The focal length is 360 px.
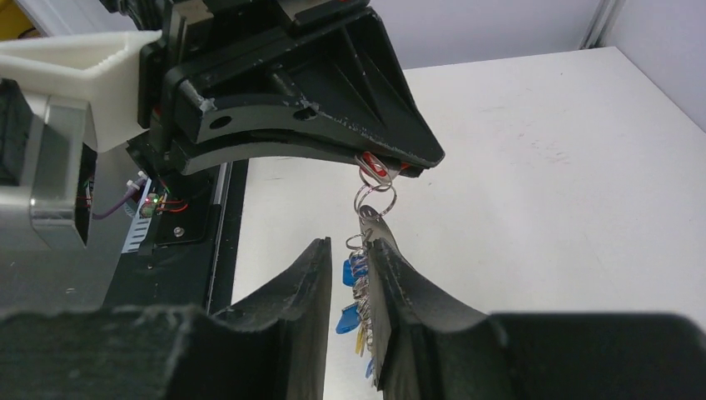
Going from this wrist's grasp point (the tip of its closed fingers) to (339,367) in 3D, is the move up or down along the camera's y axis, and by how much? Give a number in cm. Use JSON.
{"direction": "down", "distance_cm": 16.2}

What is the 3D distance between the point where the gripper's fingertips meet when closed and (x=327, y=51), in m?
0.086

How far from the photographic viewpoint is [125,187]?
57.6 cm

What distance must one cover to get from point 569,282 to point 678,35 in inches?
18.28

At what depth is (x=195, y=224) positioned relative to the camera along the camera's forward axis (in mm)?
509

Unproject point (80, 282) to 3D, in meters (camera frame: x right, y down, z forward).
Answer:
(-0.352, 0.110, 0.477)

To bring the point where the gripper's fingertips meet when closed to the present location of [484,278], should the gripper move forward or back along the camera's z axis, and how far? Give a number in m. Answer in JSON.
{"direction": "forward", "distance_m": 0.281}

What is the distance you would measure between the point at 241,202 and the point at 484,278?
1.155ft

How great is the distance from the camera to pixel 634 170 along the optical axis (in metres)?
0.505

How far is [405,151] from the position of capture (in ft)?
0.577

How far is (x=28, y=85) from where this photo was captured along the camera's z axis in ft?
0.336

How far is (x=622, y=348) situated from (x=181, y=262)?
1.693 ft

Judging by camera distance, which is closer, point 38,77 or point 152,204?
point 38,77

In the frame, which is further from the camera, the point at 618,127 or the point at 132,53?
the point at 618,127

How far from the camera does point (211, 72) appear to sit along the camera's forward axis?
0.397ft

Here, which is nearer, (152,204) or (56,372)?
(56,372)

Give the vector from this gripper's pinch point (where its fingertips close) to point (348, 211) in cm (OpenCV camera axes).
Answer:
(0.4, -0.2, 35.8)

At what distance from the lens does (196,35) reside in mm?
115

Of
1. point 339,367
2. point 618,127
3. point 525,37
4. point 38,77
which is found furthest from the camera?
point 525,37

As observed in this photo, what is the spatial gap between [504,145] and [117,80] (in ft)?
1.792

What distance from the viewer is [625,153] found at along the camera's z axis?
1.720 feet

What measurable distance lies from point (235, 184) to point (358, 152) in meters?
0.419

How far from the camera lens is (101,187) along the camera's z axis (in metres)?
0.581

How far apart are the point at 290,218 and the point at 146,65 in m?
0.397

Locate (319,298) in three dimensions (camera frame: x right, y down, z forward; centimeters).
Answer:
(-0.7, 2.7, 9.6)

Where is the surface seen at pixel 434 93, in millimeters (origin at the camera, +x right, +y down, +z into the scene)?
(160, -192, 649)

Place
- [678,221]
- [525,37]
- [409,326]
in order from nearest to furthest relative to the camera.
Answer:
[409,326] → [678,221] → [525,37]
